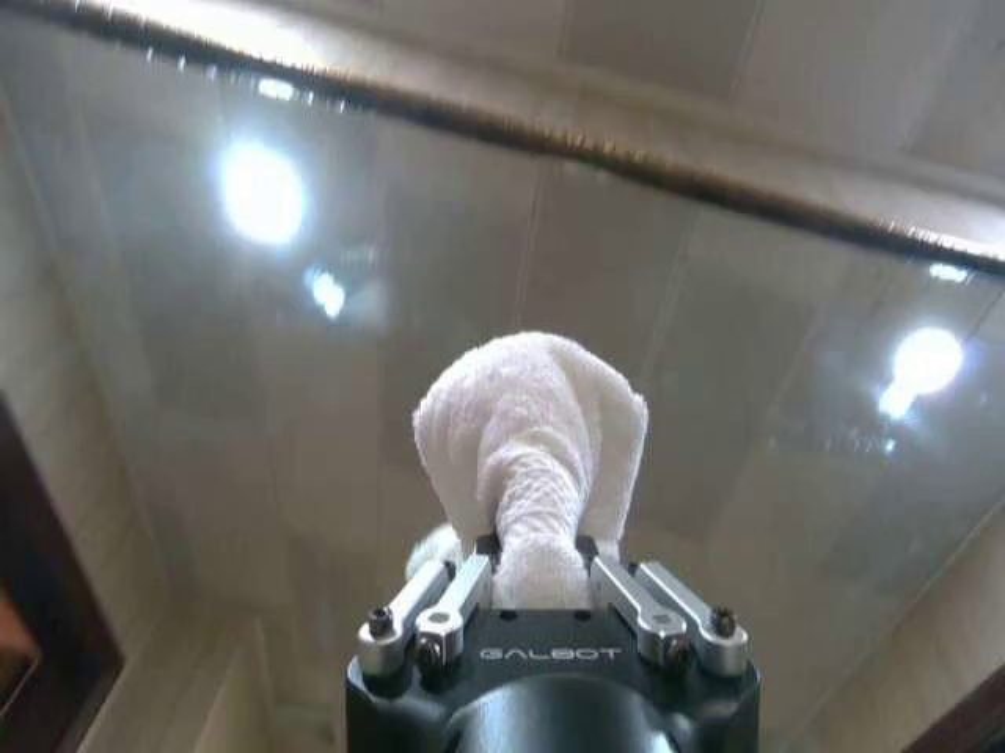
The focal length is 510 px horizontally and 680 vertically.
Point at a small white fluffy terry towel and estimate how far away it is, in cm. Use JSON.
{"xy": [528, 430], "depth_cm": 19.8}
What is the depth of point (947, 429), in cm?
94.3
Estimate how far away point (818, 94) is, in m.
0.724
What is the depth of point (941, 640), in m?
1.162
